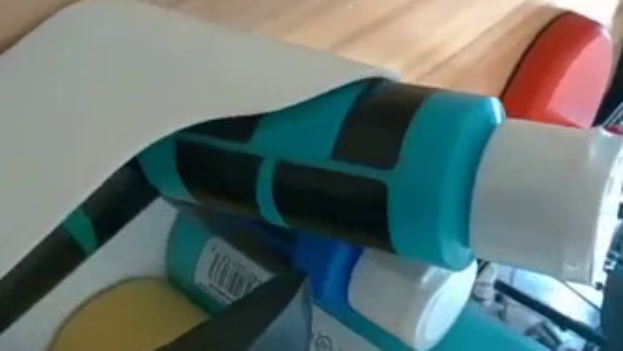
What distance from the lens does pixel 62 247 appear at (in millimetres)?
138

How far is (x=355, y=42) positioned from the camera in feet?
0.802

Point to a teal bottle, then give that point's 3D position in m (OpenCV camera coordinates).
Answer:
[377, 185], at (0.012, 0.002, 0.106)

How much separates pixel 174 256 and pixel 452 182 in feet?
0.424

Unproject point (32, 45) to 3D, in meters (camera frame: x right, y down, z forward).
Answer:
(-0.061, -0.029, 0.151)

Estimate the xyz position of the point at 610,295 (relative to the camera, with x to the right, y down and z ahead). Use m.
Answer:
(0.051, 0.020, 0.096)

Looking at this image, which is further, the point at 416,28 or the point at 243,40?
the point at 416,28

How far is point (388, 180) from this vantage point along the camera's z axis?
105 millimetres

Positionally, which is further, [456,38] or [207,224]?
[456,38]

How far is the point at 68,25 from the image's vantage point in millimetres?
153

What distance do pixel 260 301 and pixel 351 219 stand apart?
0.091 ft

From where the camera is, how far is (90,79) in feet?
0.444

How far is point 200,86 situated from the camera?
0.407 ft

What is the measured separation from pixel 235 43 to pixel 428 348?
84 millimetres

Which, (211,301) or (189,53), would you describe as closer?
(189,53)

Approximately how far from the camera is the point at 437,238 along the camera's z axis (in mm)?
104

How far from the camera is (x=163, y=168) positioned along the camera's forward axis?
138mm

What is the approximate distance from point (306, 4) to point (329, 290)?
0.357ft
